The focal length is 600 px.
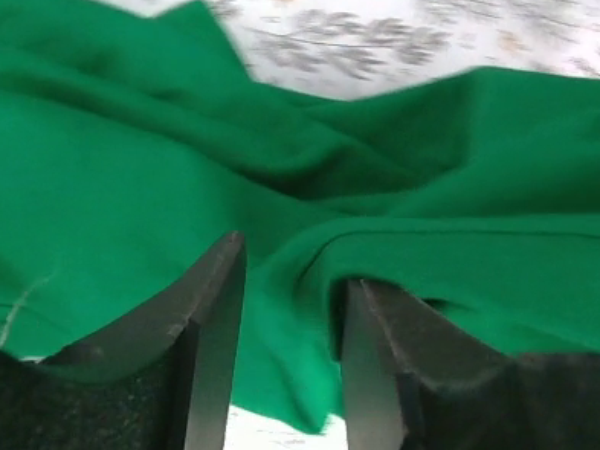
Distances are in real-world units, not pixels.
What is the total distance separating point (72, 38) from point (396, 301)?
0.203 metres

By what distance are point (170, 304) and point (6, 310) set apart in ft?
0.544

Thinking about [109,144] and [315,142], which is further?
[315,142]

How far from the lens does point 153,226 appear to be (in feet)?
0.755

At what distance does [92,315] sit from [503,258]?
0.174m

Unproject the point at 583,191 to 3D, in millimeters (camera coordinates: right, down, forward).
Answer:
(67, -8, 139)

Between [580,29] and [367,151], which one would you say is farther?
[580,29]

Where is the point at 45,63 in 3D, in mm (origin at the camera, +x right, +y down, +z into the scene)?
(-99, -63, 225)

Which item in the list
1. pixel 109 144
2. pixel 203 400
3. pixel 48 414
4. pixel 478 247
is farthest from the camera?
pixel 109 144

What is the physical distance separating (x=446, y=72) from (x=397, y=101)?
0.056m

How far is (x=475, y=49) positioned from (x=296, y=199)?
0.147 m

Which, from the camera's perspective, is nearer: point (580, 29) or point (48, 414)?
point (48, 414)

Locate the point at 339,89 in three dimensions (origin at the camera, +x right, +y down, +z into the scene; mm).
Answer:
(21, -72, 311)

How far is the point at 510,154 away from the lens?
14.9 cm

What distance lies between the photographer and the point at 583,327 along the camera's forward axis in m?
0.116

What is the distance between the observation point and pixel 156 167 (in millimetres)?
228

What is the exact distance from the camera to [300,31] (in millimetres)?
306

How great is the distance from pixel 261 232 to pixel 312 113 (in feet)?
0.255

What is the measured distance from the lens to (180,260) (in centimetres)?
23.2

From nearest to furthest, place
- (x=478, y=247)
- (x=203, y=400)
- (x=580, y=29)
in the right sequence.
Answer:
1. (x=203, y=400)
2. (x=478, y=247)
3. (x=580, y=29)

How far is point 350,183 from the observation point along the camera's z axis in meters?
0.273

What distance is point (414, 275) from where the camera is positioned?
11.9cm

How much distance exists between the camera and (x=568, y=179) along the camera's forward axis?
14.0 cm
